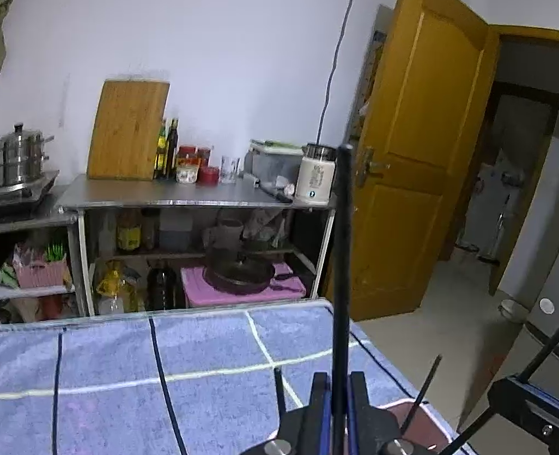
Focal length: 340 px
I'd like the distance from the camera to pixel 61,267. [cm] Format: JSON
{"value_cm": 101.5}
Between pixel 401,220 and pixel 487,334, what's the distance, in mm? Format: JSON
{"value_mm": 1121}
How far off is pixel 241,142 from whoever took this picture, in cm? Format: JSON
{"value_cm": 159.8}
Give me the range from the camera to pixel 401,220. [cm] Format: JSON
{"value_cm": 169.9}
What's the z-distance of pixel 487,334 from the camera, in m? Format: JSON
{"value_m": 1.923}
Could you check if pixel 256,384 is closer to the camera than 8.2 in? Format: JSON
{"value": false}
